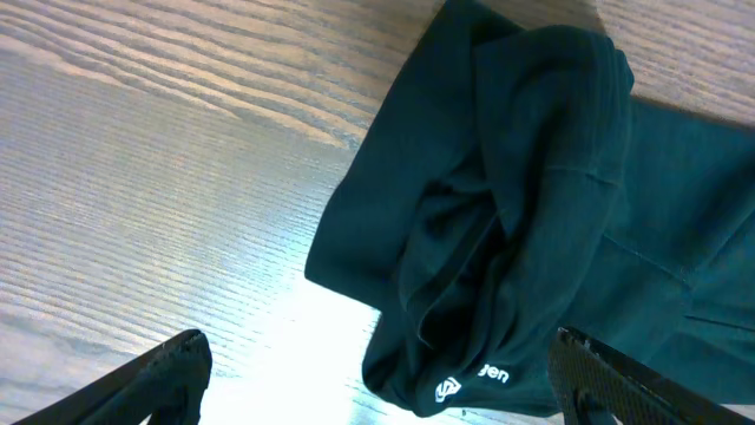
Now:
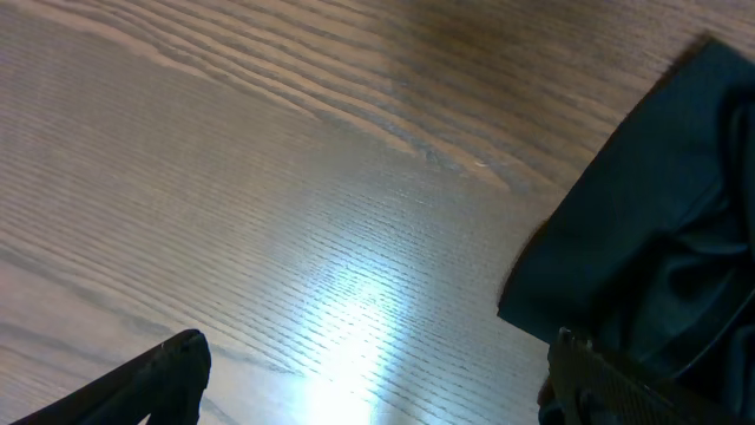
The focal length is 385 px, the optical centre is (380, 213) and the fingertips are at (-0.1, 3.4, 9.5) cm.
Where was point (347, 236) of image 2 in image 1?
[280, 233]
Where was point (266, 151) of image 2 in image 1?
[188, 154]
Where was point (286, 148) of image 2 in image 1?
[208, 149]
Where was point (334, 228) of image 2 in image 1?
[266, 226]
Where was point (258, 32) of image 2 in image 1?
[166, 32]
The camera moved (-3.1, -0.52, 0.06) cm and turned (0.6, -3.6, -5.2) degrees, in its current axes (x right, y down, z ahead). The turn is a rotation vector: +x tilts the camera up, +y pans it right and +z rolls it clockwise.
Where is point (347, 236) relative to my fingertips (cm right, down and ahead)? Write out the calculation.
Same point in image 1: (280, 233)
Lens distortion: small
Without the rotation = (280, 233) rotated by (-0.6, 3.6, 5.2) degrees = (304, 229)
Disparity in x = 304 − 347 = -43 px
Pixels from centre = 304 − 380 = -76 px
Depth = (focal length × move right − pixels from centre × move ahead) / disparity = (385 × (-3.1) − (-76) × 0.06) / (-43) = (-1193.5 − (-4.56)) / (-43) = -1188.94 / (-43) = 27.6 cm
Right of the camera = (x − centre x) × depth / focal length = (347 − 380) × 27.6 / 385 = -2.4 cm
Down from the camera = (y − centre y) × depth / focal length = (236 − 213) × 27.6 / 385 = 1.6 cm
Offset = (right, down, depth) − fingertips = (-2.4, 1.6, 27.6) − (-0.1, 3.4, 9.5) = (-2.3, -1.8, 18.1) cm
Between the fingers? no
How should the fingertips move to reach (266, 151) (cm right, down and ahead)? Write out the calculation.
Same point in image 1: (188, 154)
Lens distortion: small
Without the rotation = (188, 154) rotated by (-0.6, 3.6, 5.2) degrees = (223, 144)
Disparity in x = 223 − 266 = -43 px
Pixels from centre = 223 − 380 = -157 px
Depth = (focal length × move right − pixels from centre × move ahead) / disparity = (385 × (-3.1) − (-157) × 0.06) / (-43) = (-1193.5 − (-9.42)) / (-43) = -1184.08 / (-43) = 27.5 cm
Right of the camera = (x − centre x) × depth / focal length = (266 − 380) × 27.5 / 385 = -8.1 cm
Down from the camera = (y − centre y) × depth / focal length = (151 − 213) × 27.5 / 385 = -4.4 cm
Offset = (right, down, depth) − fingertips = (-8.1, -4.4, 27.5) − (-0.1, 3.4, 9.5) = (-8.0, -7.8, 18.0) cm
Between the fingers? no
